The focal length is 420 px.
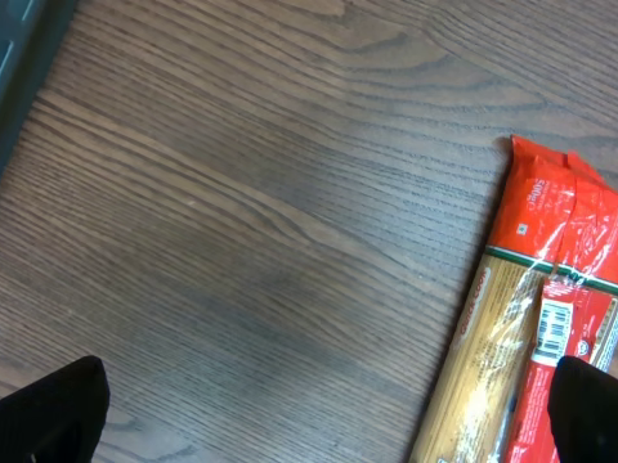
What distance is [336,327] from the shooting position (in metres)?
0.256

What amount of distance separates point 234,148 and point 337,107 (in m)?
0.067

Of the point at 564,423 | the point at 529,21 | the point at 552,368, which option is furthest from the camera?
the point at 529,21

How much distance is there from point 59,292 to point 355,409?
197mm

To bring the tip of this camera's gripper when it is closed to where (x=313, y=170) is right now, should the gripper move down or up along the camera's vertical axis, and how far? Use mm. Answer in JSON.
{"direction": "up", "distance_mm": 71}

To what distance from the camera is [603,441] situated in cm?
6.9

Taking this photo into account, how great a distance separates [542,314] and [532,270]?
0.075 feet

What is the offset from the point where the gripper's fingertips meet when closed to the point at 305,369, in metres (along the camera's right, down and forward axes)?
(-0.004, 0.051, 0.163)

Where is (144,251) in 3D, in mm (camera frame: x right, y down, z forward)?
(-100, 12, 259)

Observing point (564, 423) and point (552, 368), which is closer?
point (564, 423)

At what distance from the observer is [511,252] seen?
222mm

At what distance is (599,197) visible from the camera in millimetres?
210

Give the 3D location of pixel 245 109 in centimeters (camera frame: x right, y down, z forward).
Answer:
(-3.8, -7.3, 25.3)

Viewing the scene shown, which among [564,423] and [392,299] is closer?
[564,423]

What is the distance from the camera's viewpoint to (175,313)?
0.853 ft

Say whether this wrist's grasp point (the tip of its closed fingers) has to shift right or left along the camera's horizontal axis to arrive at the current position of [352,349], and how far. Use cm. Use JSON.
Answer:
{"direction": "right", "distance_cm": 2.4}

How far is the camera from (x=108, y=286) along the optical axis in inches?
10.28

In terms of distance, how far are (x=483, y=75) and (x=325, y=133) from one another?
101mm

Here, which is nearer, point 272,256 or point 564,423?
point 564,423

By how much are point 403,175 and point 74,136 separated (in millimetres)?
202

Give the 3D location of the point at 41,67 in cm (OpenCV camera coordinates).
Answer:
(-15.5, -9.5, 24.6)

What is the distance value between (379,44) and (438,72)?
0.129 feet

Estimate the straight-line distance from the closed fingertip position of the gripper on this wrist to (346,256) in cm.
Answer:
16.1

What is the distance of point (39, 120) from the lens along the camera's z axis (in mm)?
258

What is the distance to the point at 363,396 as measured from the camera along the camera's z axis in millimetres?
257

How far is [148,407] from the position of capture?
263mm

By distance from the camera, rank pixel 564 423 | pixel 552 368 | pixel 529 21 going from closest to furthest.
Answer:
1. pixel 564 423
2. pixel 552 368
3. pixel 529 21
